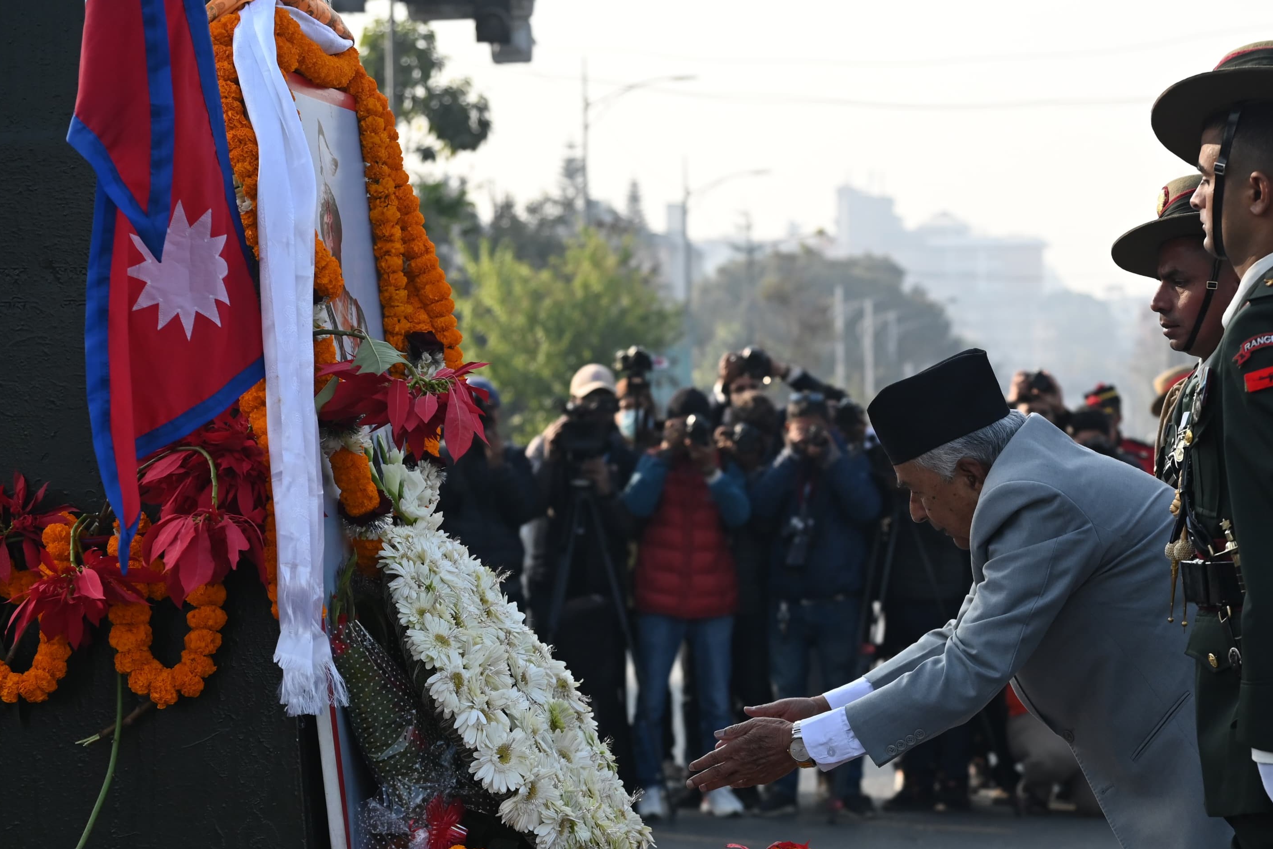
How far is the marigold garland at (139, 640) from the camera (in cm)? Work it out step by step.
Edges: (196, 588), (196, 696)
True size ≈ 24.0 cm
Size in pixels = 696 - 588 = 108 px
Focal length ≈ 1650 px
Depth = focal length × true size / size in pixels = 1650 × 24.0 / 108 = 366.7 cm
